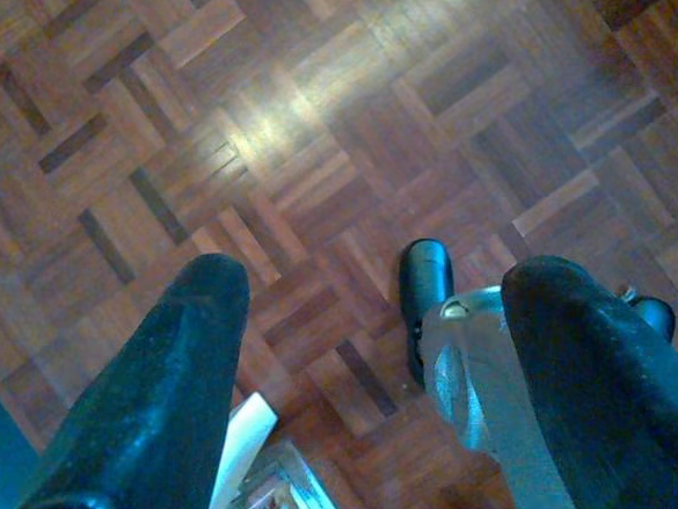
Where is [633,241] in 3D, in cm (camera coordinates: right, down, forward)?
(41.7, -1.8, 65.1)

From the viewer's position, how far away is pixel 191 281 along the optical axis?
3.30 inches

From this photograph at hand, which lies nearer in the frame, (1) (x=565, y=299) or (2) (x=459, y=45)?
(1) (x=565, y=299)

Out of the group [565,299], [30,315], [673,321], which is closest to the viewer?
[565,299]

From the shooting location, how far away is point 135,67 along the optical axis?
2.253ft

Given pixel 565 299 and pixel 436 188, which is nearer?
pixel 565 299

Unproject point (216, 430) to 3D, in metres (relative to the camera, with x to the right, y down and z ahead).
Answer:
(-0.020, 0.029, 0.075)

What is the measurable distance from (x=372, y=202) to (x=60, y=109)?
1.609 ft

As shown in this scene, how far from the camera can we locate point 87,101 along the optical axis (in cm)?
69.5

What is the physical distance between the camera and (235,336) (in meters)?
0.088

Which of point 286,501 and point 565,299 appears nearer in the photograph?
point 565,299

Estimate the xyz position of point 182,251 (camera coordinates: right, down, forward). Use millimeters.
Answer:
(-233, -5, 695)

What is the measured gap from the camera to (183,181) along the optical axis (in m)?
0.691

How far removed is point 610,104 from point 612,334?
27.81 inches

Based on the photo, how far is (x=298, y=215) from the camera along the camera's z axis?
2.241ft

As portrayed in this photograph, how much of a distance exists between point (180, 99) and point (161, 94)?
0.096 ft

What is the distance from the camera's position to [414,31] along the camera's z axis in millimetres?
653

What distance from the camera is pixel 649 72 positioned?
0.633 meters

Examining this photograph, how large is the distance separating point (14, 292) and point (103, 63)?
378 mm

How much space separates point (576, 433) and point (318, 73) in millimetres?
661

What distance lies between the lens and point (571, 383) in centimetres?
7.5

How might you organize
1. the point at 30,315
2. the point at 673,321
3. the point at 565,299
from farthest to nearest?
1. the point at 30,315
2. the point at 673,321
3. the point at 565,299

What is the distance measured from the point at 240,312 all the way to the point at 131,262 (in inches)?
26.61
